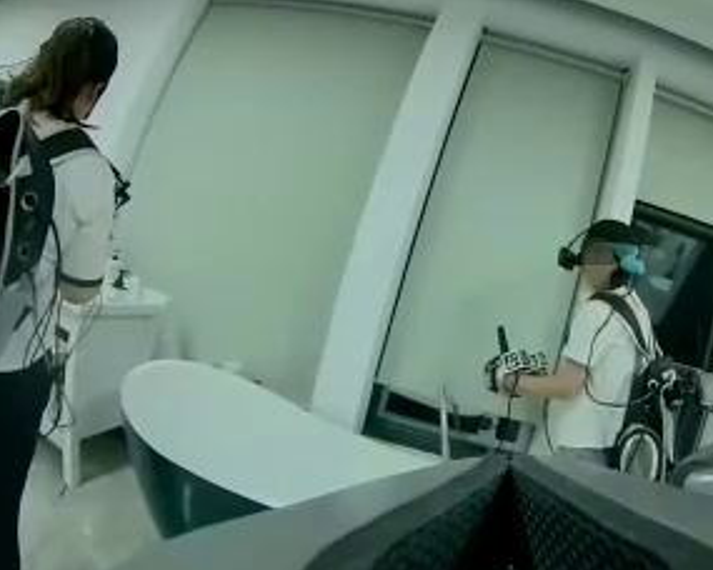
Q: distance between the point at column 689, row 278 and the point at column 288, row 468?
(A) 3.0 m (B) 1.3 m (C) 2.0 m
C
What's the as-the-crow-flies distance from the point at column 394, row 191 to the point at column 566, row 281?
(A) 0.9 m (B) 1.8 m (C) 7.1 m (D) 3.5 m
A
At what distance from the camera does the point at column 288, row 468 appear?
(A) 1.3 m (B) 0.7 m
A
Of the point at column 566, row 281 and the point at column 371, row 128, which has the smaller depth?
(A) the point at column 371, row 128 (B) the point at column 566, row 281
B
Is the point at column 689, row 278 in excess of 1 m from the lens?
(A) No (B) Yes
B
